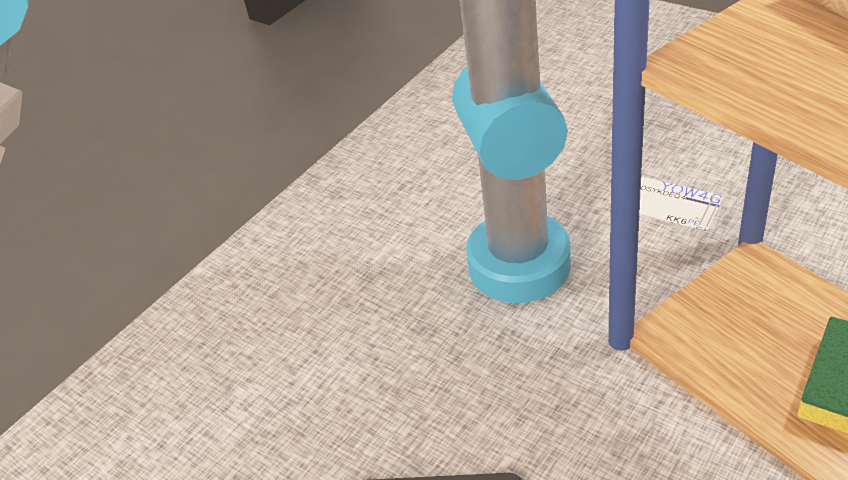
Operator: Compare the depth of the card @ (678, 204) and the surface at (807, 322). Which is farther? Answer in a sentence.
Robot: Between the card @ (678, 204) and the surface at (807, 322), the greater distance from the camera belongs to the card @ (678, 204).
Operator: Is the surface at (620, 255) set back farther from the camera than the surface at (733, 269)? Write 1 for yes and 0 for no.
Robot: 0
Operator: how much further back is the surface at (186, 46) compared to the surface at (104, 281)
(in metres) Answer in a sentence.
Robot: The difference in camera distance, the surface at (186, 46) minus the surface at (104, 281), is 0.661 m.
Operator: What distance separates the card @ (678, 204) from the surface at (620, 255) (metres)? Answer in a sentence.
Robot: The distance of the card @ (678, 204) from the surface at (620, 255) is about 0.227 m.
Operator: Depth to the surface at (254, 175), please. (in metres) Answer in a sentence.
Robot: Seen from the camera, the surface at (254, 175) lies at a depth of 2.076 m.
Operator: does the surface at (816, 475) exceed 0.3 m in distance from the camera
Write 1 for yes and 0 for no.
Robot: 1
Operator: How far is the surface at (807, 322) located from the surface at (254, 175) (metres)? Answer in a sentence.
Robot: The 3D distance between the surface at (807, 322) and the surface at (254, 175) comes to 1.499 m.
